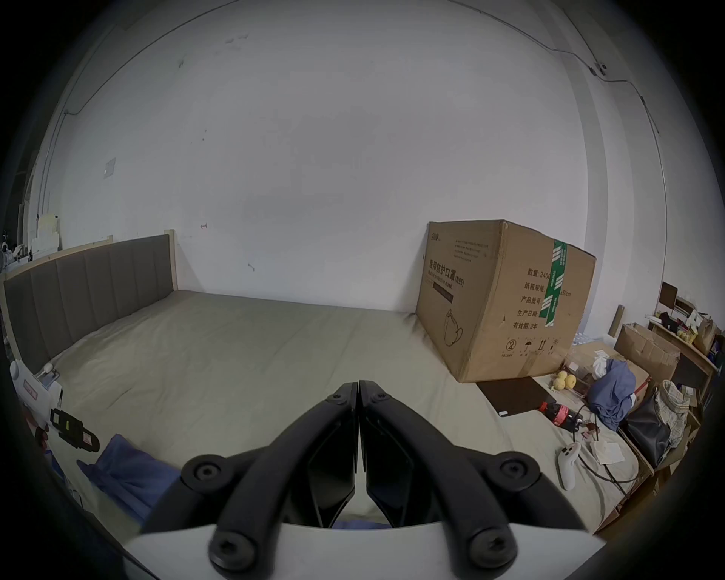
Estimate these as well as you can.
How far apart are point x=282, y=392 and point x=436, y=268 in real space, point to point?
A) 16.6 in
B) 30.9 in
B)

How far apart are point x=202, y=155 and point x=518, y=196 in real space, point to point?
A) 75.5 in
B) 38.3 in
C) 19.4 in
A)

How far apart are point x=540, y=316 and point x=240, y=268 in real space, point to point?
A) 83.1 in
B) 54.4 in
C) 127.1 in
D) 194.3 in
B)

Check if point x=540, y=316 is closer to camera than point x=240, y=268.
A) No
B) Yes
B)

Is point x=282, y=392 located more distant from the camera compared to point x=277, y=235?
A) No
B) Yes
A)

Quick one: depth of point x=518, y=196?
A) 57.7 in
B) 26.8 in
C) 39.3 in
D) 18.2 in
C)

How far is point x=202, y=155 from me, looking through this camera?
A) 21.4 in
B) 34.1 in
B)

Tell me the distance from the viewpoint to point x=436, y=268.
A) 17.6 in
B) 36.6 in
B)

